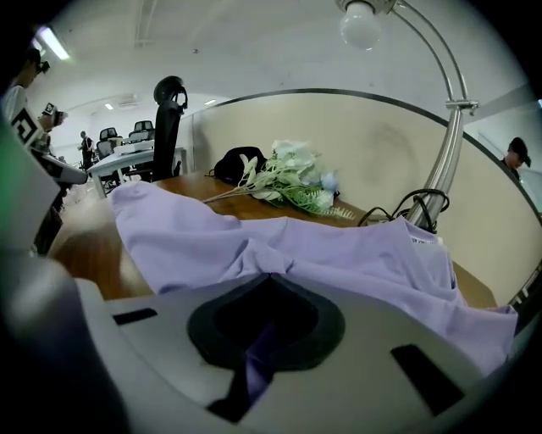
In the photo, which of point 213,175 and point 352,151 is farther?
point 213,175

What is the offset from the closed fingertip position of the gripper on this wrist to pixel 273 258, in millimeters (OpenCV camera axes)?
(10, -7, 15)

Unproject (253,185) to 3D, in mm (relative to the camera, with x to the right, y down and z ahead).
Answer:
(-30, -47, 225)

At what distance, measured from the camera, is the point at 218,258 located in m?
0.123

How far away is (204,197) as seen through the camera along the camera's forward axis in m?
0.235

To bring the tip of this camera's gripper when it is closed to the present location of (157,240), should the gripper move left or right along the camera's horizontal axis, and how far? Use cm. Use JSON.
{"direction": "left", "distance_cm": 12.4}

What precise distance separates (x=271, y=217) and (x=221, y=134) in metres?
0.553

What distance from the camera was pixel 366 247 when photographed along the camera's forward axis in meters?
0.126

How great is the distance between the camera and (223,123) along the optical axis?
19.77 inches

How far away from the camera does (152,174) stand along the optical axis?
17.90 inches

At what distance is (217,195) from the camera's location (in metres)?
0.250

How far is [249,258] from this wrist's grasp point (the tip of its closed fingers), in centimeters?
2.2

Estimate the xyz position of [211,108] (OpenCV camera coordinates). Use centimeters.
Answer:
(-31.2, -54.4, 53.4)

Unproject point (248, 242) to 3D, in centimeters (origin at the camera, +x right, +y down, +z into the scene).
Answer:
(-2.3, 3.3, 13.2)

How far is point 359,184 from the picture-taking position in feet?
0.849

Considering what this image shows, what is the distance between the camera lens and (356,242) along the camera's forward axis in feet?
0.433

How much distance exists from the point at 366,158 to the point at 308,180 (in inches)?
6.51

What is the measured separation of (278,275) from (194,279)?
8.3 centimetres

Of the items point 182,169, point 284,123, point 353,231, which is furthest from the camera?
point 182,169

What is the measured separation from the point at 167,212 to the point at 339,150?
1.182ft

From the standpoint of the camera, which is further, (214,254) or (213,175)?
(213,175)

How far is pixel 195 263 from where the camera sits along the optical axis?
11.7 centimetres

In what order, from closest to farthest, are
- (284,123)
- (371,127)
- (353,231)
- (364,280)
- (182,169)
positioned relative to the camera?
(364,280), (353,231), (371,127), (284,123), (182,169)

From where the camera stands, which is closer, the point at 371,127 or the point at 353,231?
the point at 353,231

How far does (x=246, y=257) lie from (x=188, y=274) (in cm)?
6.4

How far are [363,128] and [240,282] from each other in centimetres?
34.9
